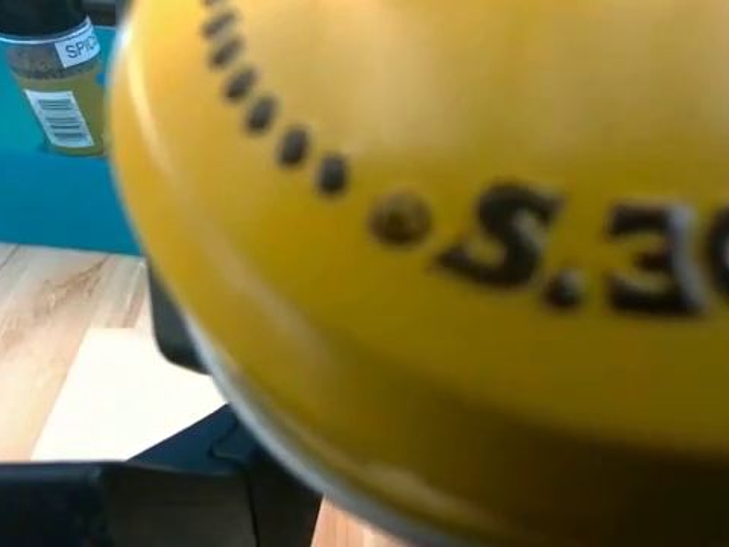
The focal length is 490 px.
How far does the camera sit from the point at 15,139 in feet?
1.01

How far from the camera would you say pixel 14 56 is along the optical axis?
0.858 ft

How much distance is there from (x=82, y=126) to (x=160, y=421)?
6.89 inches

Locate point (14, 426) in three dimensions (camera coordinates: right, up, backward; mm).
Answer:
(-143, -63, -213)

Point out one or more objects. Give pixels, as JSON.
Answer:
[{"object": "lid", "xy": [530, 228]}]

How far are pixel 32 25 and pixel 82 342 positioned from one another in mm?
154

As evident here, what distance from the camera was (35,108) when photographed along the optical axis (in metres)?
0.28

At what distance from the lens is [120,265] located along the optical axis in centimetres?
27.3

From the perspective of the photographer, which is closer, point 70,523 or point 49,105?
point 70,523

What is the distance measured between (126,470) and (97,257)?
27.0 centimetres

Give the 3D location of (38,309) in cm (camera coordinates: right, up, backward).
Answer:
(-15.7, -1.7, -25.3)

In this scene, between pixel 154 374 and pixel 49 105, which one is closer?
pixel 154 374

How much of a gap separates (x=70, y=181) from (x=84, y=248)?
53mm

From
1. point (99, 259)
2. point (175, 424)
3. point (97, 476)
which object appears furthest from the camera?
point (99, 259)

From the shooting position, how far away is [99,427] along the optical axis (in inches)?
8.39

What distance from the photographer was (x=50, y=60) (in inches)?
10.30

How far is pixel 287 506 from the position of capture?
0.227 ft

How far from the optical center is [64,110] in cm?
28.0
